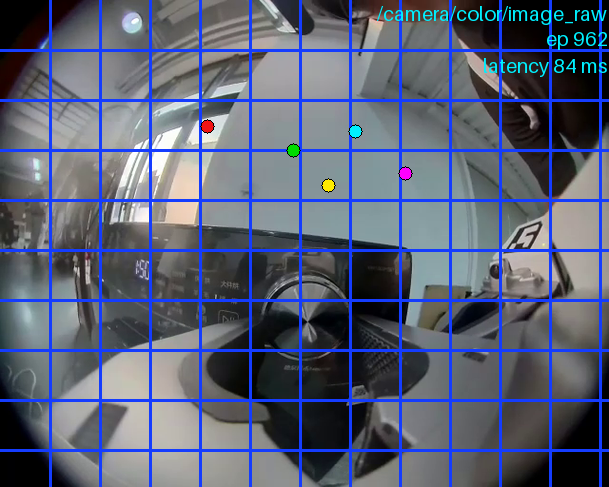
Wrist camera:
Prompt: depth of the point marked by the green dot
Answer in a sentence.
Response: The camera is 908 millimeters from the point marked by the green dot.

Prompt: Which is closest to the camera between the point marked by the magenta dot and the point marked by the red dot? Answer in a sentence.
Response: The point marked by the magenta dot is closer.

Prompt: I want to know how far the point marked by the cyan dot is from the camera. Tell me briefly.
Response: Estimated at 918 millimeters.

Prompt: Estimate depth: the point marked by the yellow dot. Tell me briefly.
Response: Somewhere near 898 millimeters.

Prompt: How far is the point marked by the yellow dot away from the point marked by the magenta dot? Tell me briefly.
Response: approx 650 millimeters

